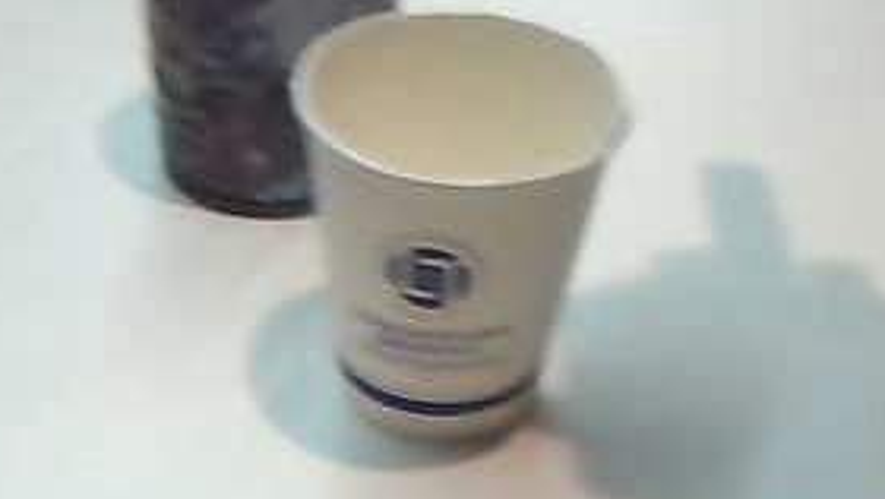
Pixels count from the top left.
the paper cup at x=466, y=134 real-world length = 3.9 inches
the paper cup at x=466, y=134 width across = 2.3 inches
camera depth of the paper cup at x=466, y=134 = 14.0 inches
